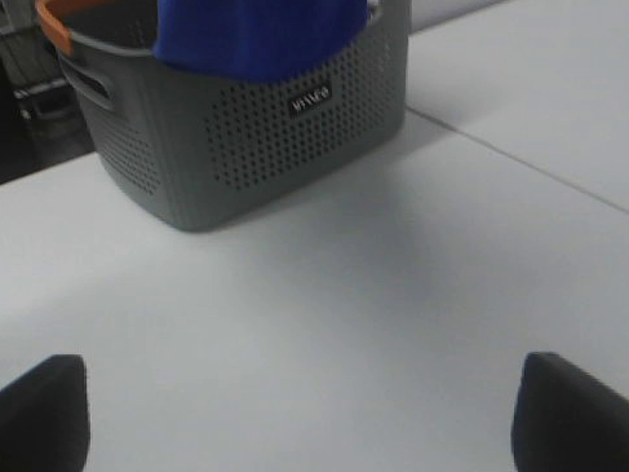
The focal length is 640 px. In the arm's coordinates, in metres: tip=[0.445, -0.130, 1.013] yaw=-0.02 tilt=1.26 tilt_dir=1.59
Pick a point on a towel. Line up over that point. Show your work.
Towel: pixel (256, 3)
Going straight down, the gripper lands: below the image
Gap right in the image ~ -0.030 m
Gap up in the image ~ 0.374 m
Image right, in the arm's axes = (cos(yaw), sin(yaw)) = (cos(-0.02), sin(-0.02)) = (1.000, -0.020)
Image up, in the arm's axes = (-sin(yaw), cos(yaw)) = (0.020, 1.000)
Move = gap right * image right + gap up * image up = -0.030 * (1.000, -0.020) + 0.374 * (0.020, 1.000) = (-0.023, 0.375) m
Target = tip + move = (0.445, -0.130) + (-0.023, 0.375) = (0.422, 0.245) m
Distance to move = sqrt((-0.023)**2 + 0.375**2) = 0.376 m
Lined up to begin with (within 0.02 m)? 0.376 >= 0.02, so no
